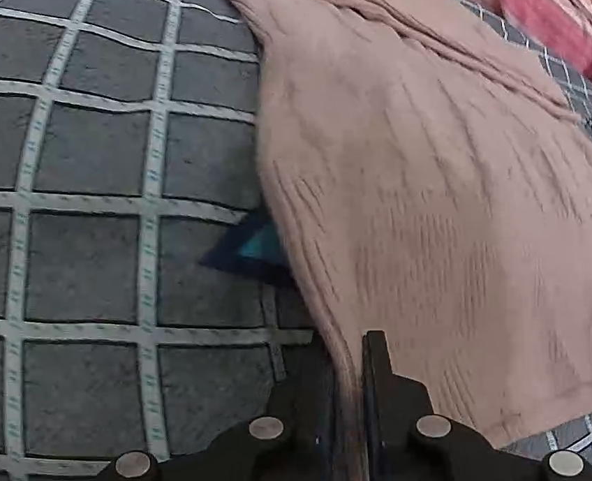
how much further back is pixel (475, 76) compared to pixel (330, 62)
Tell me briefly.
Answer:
11.4 centimetres.
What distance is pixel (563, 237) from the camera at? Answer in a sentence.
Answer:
It's about 20.1 centimetres away.
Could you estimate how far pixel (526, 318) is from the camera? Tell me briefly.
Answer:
Close to 16.4 centimetres.
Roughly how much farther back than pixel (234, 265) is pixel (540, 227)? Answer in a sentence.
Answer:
Pixel (540, 227) is farther by 5.6 centimetres.
